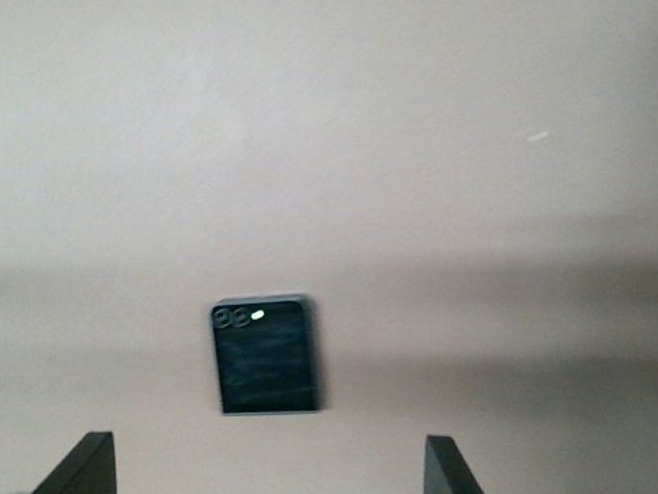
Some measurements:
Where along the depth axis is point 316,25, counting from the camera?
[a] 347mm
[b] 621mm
[a]
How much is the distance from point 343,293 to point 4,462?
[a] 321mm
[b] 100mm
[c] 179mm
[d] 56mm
[a]
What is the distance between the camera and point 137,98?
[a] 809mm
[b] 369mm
[b]
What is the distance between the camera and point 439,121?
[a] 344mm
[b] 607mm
[a]
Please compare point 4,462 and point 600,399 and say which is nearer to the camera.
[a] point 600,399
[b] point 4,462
[a]
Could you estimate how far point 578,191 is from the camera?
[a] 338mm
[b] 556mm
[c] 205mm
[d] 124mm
[a]
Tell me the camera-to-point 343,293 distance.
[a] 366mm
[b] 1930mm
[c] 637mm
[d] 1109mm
[a]
